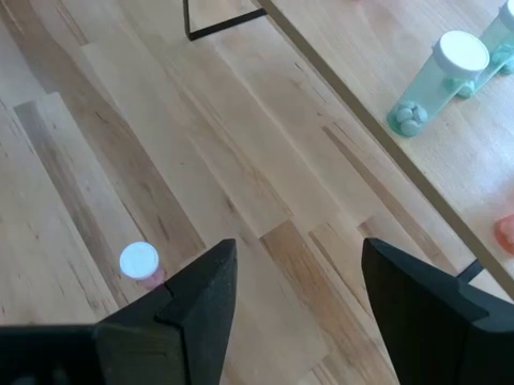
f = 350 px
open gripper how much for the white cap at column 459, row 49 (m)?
0.026 m.

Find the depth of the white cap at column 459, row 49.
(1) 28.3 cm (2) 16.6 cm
(2)

